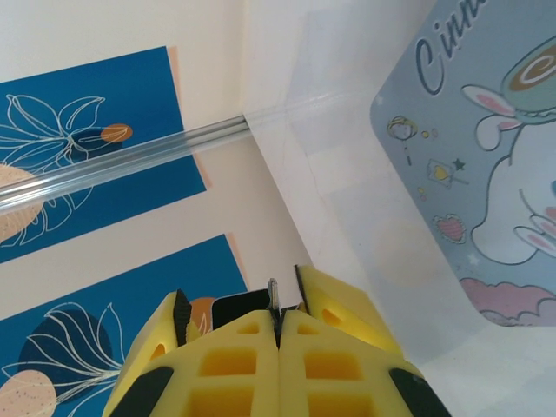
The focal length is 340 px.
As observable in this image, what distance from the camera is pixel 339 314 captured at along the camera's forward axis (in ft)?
0.334

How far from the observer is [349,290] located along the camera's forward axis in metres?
0.115

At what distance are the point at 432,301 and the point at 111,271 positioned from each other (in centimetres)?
59.8

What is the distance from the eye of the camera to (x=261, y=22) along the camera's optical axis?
480 millimetres

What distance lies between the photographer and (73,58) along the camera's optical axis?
49.1 centimetres

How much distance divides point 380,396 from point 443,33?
13.3 centimetres

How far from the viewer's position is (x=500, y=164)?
0.421 feet

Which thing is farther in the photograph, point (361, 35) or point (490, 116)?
point (361, 35)

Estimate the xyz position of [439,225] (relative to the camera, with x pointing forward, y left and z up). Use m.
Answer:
(0.173, -0.084, -0.009)

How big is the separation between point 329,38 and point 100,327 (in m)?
0.634

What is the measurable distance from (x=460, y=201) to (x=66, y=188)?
2.562 ft

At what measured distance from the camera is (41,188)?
0.707 meters

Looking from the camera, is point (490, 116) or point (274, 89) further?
point (274, 89)

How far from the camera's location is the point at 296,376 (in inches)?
2.41

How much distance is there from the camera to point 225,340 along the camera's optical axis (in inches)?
2.94

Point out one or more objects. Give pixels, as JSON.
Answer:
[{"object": "key", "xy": [273, 294]}]

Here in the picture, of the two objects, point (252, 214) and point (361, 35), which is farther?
point (252, 214)

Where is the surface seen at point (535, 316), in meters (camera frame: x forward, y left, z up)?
(0.137, -0.106, -0.045)
